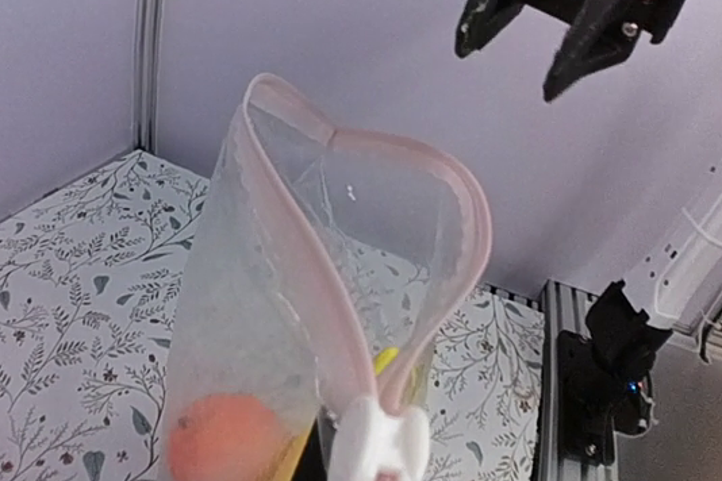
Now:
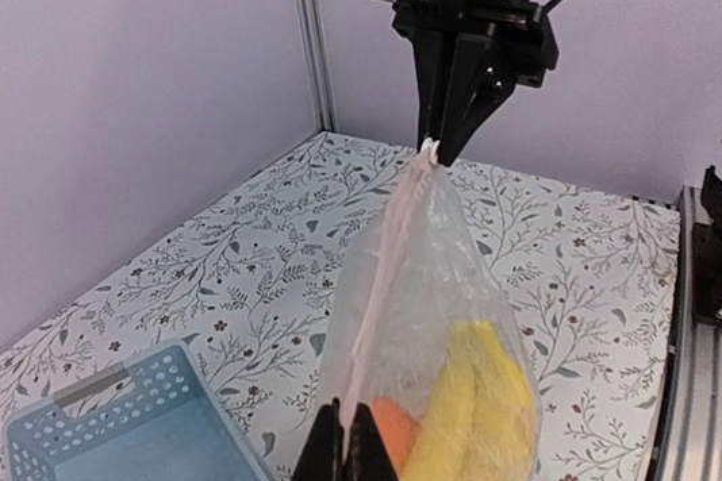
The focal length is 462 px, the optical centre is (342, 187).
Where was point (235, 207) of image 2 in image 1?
[15, 239]
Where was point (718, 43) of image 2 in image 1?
[625, 138]
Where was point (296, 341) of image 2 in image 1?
[67, 458]
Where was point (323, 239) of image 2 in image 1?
[112, 307]
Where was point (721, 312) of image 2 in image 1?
[592, 448]
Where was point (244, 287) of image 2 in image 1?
[7, 363]
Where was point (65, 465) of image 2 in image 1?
out of view
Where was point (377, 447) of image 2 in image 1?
on the gripper
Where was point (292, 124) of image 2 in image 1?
[103, 136]
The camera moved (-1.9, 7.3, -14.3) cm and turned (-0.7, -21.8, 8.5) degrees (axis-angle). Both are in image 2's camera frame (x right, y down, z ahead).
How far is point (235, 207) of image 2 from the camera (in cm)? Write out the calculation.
Match in image 1: (15, 239)
Lens distortion: too large to triangulate
Estimated depth ~ 75.2 cm
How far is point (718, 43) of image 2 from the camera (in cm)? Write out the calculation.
Match in image 1: (625, 138)
Lens distortion: too large to triangulate
Estimated depth ~ 50.3 cm
